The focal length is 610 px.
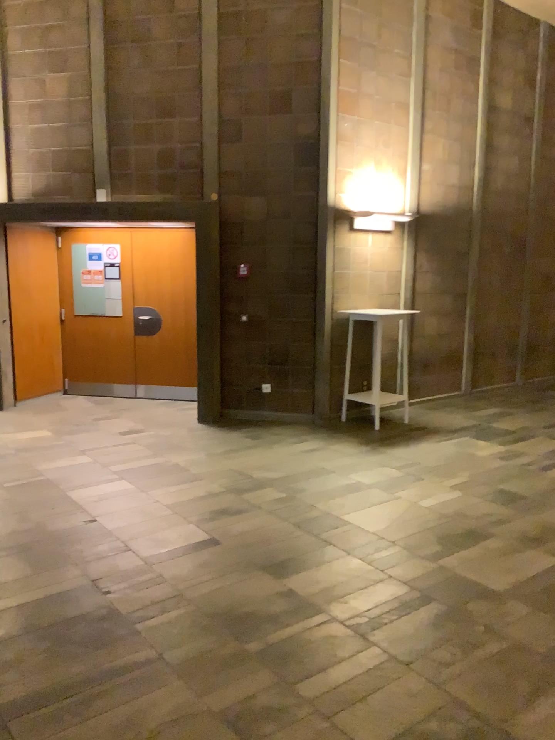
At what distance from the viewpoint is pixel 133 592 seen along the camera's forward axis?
9.57 ft

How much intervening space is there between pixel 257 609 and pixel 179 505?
1.36 metres

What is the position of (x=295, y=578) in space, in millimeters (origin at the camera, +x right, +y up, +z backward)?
(93, -1089, -3086)

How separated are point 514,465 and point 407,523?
60.4 inches

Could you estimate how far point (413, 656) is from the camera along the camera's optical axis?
2.47m

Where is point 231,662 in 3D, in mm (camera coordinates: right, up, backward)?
(-178, -1182, -2414)

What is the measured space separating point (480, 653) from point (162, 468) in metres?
2.88

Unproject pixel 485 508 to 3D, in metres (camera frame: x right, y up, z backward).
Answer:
(1.37, -0.96, -4.02)

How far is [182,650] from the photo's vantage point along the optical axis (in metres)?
2.48

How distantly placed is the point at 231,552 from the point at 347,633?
36.7 inches

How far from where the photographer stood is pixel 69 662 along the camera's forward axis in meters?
2.40

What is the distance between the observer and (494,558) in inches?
131

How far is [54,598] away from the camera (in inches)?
112

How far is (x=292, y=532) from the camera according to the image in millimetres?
3643

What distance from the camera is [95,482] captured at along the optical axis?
4.44m

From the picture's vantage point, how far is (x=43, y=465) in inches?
189
